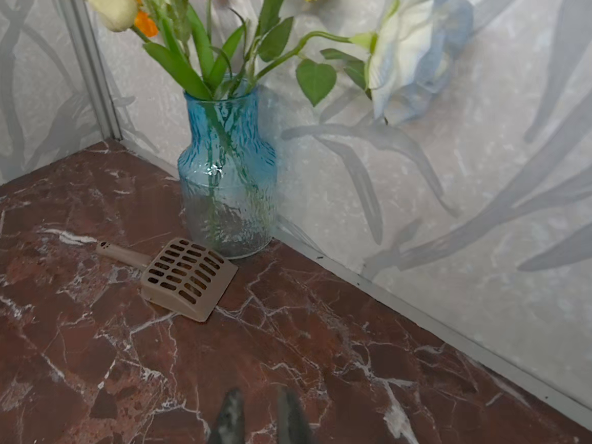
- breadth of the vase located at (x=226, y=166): 11.9 centimetres
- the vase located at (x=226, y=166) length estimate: 18.8 centimetres
